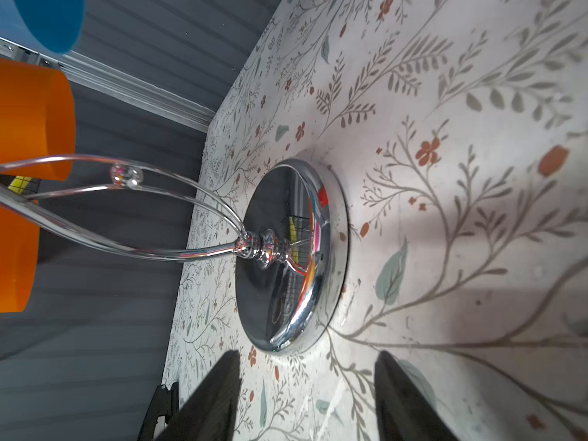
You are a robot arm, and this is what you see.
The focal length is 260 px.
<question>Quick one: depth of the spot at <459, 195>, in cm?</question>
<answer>10.5 centimetres</answer>
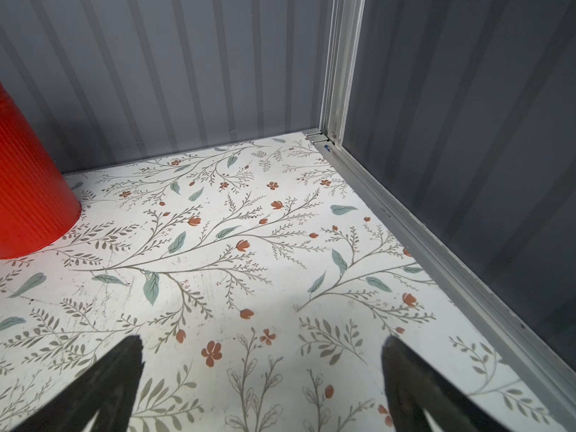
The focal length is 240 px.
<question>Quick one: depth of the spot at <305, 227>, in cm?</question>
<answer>28.8 centimetres</answer>
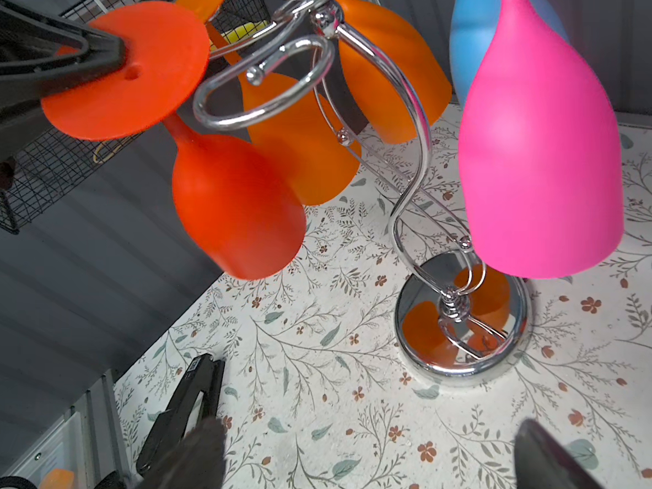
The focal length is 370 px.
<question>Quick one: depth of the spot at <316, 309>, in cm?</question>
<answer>51.5 centimetres</answer>
